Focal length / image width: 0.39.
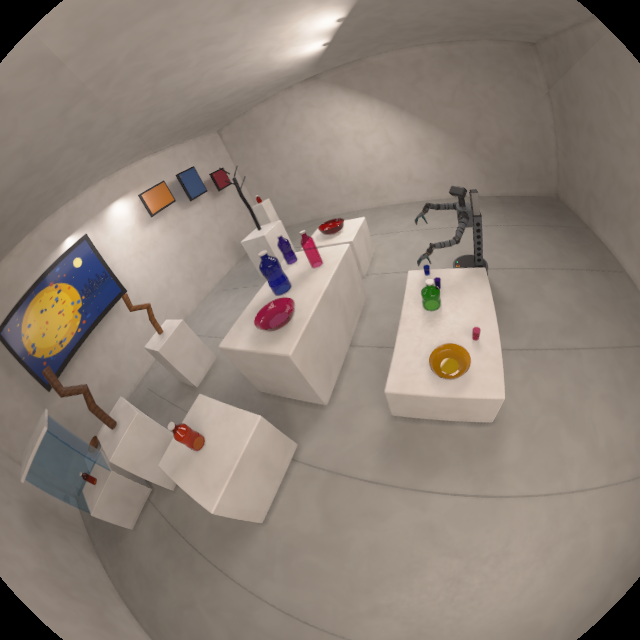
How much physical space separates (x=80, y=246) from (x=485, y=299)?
5.35 meters

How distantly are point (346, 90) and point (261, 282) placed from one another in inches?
176.29

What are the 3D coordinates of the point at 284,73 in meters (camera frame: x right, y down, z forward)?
(-0.631, -4.384, 2.800)

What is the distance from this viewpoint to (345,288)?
2524 millimetres

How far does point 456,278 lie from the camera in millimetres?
2133

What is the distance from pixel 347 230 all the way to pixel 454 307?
2.00 meters

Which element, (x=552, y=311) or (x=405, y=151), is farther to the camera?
(x=405, y=151)

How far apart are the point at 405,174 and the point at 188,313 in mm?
5647

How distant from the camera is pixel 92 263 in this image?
2.70 metres

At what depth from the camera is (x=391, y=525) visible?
1237 millimetres

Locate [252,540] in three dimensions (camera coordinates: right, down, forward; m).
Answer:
(-0.552, 1.803, 1.399)

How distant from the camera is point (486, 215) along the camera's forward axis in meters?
3.53

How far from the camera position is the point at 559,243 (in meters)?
2.34

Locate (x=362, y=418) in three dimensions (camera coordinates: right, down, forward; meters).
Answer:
(0.361, 0.836, 1.967)

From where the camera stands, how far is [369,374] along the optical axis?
226.9 centimetres

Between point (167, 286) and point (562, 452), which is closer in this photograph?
point (562, 452)

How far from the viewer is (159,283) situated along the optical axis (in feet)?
13.86

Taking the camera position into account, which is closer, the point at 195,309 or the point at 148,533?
the point at 148,533

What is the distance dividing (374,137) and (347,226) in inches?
106.81

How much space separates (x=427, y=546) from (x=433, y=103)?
6.29m

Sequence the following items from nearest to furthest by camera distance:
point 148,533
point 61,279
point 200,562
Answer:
1. point 200,562
2. point 148,533
3. point 61,279

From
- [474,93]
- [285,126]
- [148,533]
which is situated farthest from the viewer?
[285,126]

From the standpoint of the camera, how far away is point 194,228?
487.4cm
